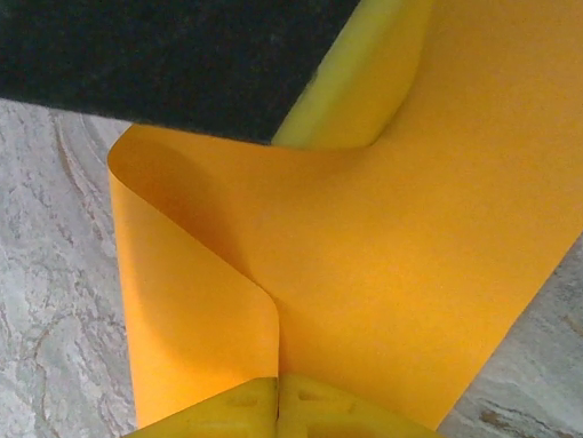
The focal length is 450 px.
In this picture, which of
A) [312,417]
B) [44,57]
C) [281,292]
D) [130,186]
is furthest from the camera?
[130,186]

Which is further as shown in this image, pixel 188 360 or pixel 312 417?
pixel 188 360

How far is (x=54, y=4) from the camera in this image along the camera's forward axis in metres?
0.040

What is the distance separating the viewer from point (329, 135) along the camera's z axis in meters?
0.062

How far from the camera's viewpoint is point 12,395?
0.131 m

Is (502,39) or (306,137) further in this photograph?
(502,39)

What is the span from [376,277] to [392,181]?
0.019 meters

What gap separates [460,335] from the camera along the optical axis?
3.25 inches

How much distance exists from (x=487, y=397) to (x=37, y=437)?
0.401 feet

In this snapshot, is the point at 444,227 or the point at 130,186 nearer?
the point at 444,227

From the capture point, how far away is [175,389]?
0.334 ft

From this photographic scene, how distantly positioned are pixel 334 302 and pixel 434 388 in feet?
0.081

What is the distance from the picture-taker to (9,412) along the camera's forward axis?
0.428 ft

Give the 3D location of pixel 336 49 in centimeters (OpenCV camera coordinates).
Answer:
(0.5, -2.0, 5.4)

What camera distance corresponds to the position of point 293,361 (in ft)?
0.309

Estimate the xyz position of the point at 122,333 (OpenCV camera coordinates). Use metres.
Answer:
(-0.045, 0.030, 0.116)

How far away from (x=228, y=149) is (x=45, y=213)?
0.066 m

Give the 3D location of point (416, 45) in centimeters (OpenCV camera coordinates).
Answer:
(2.0, -2.8, 7.4)

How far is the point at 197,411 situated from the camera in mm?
74

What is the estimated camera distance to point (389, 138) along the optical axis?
91 mm

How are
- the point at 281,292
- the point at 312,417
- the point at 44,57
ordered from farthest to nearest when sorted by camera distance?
the point at 281,292 → the point at 312,417 → the point at 44,57
